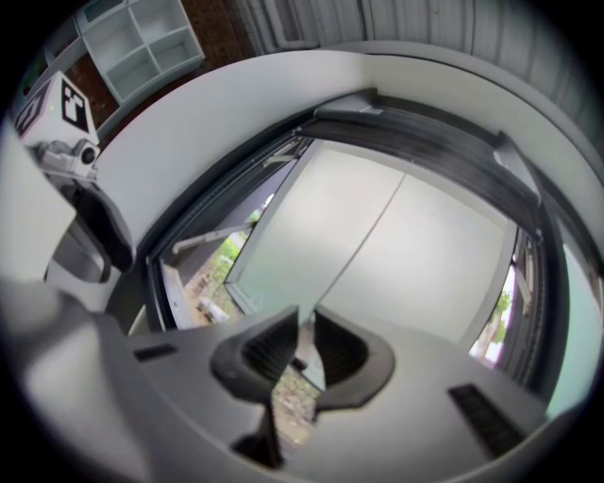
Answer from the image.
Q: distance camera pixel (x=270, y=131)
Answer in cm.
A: Pixel (x=270, y=131) sits about 42.0 cm away.
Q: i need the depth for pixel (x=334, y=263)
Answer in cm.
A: 42.8 cm or so.
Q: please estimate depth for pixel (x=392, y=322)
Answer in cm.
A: 32.1 cm or so.
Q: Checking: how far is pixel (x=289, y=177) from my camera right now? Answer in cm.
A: Estimated at 53.1 cm.
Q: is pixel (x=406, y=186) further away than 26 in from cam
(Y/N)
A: N.
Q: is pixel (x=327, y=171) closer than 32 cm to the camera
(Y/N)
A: N.
